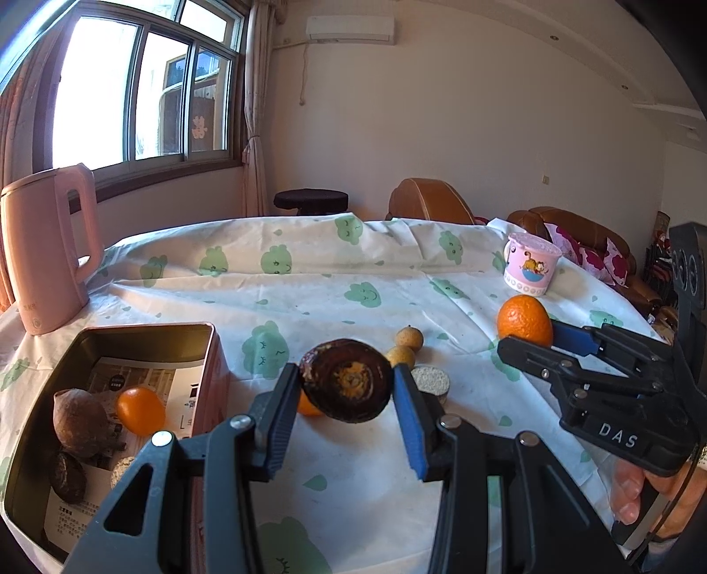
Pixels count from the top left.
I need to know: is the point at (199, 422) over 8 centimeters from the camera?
yes
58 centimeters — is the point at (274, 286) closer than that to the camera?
yes
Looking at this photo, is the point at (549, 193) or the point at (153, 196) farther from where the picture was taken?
point at (549, 193)
